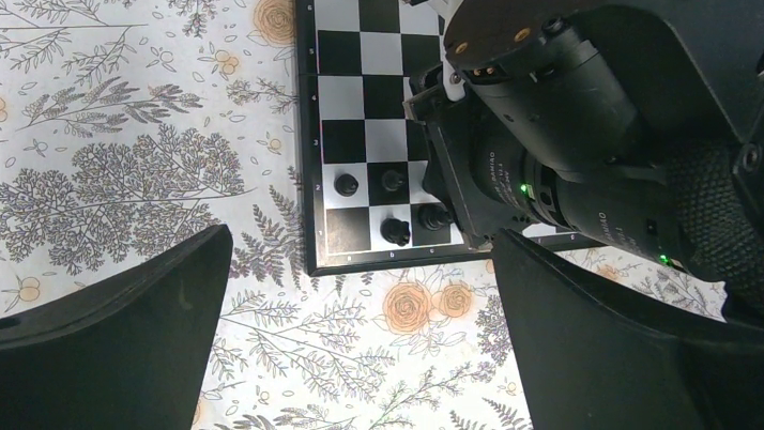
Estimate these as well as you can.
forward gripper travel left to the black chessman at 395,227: 10.1 centimetres
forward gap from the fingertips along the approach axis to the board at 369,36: 21.5 centimetres
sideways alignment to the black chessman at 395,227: right 2.0 centimetres
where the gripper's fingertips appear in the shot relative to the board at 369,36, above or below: below
